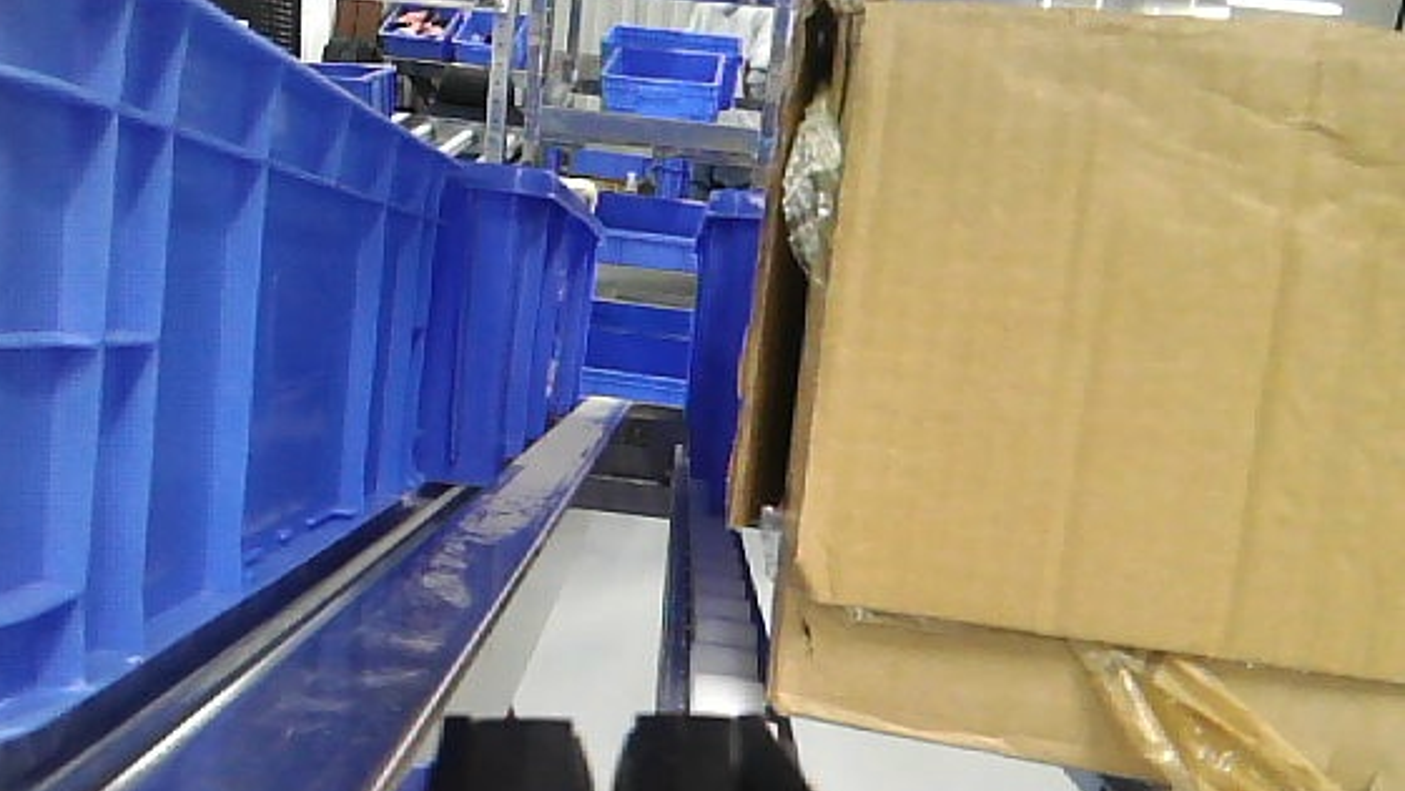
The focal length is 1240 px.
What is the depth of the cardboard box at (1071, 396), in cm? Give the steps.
Actual size ≈ 19.4 cm
Opposite edges: (1065, 763), (1079, 10)
Size in pixels = √((1079 − 1065)² + (763 − 10)²) = 753 px
Depth = focal length × actual size ÷ size in pixels = 1240 × 19.4 ÷ 753 = 31.9 cm
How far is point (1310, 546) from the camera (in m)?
0.312
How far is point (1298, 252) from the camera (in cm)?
30.5
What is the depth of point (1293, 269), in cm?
30.5
